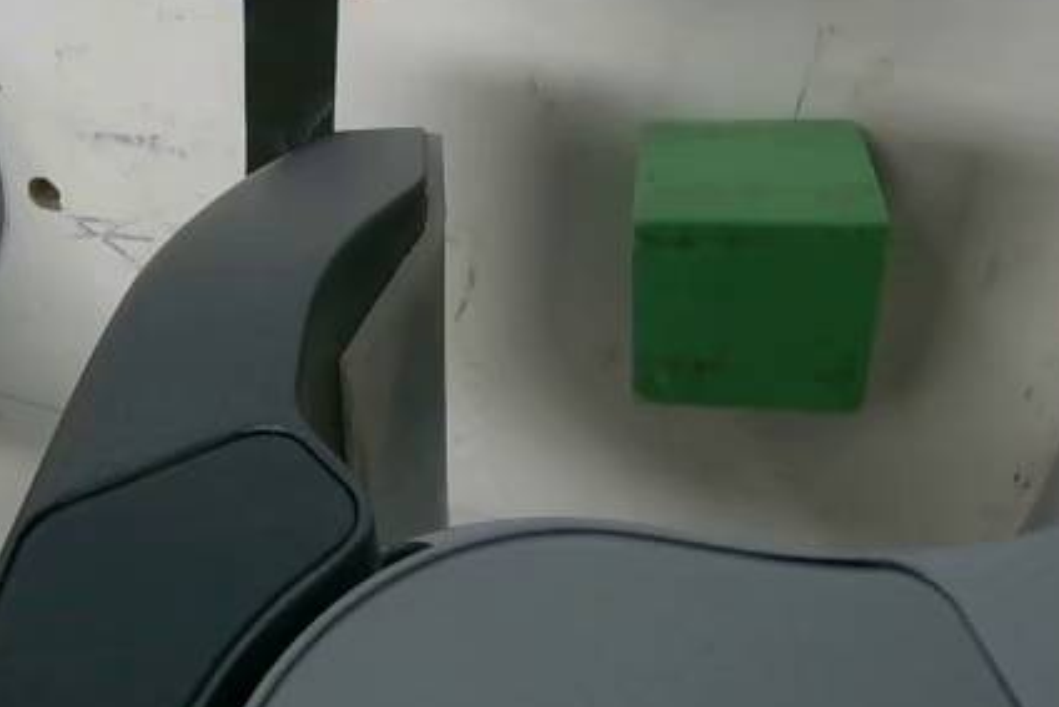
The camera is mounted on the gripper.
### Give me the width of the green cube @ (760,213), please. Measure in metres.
Roughly 0.038 m

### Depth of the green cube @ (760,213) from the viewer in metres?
Roughly 0.153 m

